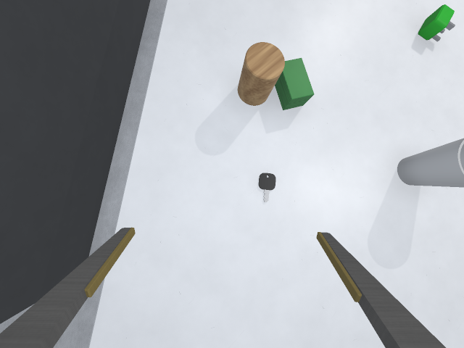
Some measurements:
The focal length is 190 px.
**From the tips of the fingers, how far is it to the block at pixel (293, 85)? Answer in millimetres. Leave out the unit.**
263

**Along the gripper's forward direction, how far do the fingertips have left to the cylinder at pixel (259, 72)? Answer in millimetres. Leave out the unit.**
190

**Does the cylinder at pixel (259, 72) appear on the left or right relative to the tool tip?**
right

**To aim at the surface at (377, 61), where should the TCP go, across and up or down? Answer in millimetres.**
right: 269 and up: 124

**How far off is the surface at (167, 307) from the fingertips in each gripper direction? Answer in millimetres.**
left: 83, down: 199 and forward: 93

